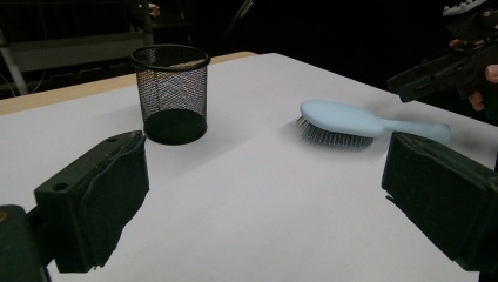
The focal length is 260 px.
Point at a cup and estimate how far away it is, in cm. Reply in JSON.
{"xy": [170, 95], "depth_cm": 27.9}
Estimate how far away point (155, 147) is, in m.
0.309
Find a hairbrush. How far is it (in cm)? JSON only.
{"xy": [345, 118], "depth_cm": 34.0}
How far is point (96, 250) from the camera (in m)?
0.063
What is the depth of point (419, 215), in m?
0.082
